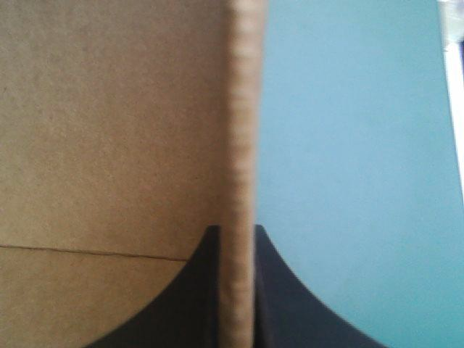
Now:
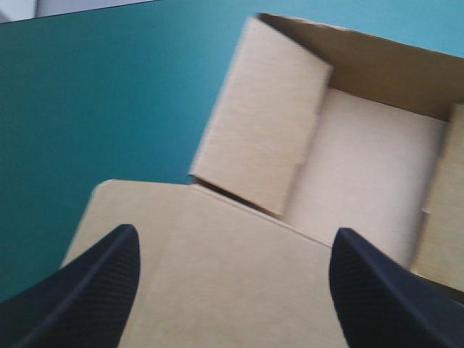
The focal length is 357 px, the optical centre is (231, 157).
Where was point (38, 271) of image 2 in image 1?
out of view
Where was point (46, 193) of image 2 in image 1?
out of view
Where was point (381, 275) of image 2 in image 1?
on the gripper
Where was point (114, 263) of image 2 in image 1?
on the gripper
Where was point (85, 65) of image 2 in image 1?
out of view
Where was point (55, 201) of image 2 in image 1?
out of view
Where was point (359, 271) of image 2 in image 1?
on the gripper
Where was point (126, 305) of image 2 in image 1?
on the gripper
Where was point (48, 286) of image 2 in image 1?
on the gripper
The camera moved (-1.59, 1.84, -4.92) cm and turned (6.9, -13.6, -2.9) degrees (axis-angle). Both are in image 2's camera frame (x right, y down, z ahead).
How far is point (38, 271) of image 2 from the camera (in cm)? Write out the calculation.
Match in image 1: out of view, so can't triangulate
Depth by eye ~ 44.8 cm
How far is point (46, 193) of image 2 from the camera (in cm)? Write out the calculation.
Match in image 1: out of view, so can't triangulate
Depth by eye ~ 48.4 cm
